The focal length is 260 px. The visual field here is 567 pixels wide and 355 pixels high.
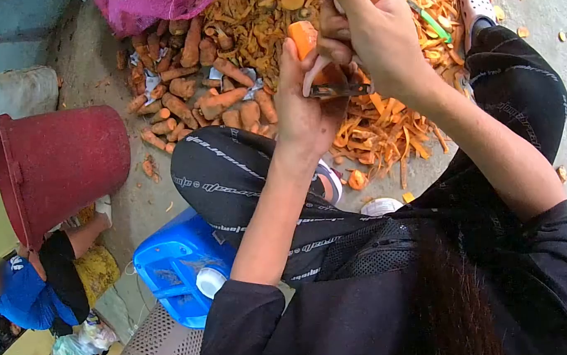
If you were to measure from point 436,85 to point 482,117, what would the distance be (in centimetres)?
5.1

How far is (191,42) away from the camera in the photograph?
61.2 centimetres

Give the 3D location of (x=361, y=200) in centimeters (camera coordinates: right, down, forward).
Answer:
(21.9, 6.4, 69.3)

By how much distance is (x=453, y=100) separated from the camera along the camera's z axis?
0.533ft

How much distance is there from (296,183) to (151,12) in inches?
23.33

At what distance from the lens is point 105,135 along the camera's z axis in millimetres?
744

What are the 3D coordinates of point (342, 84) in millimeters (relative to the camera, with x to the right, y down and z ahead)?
(52, -86, 219)

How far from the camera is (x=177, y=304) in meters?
0.559

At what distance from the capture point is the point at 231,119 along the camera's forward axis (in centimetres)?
67.9

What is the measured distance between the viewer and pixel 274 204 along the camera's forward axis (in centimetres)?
27.3

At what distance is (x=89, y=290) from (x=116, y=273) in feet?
0.757

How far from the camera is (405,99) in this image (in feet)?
0.576

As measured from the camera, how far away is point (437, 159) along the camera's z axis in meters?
0.596

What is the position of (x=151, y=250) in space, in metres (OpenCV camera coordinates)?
(-0.298, 0.158, 0.497)

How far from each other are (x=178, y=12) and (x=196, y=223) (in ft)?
1.576

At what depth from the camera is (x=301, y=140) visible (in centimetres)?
23.7
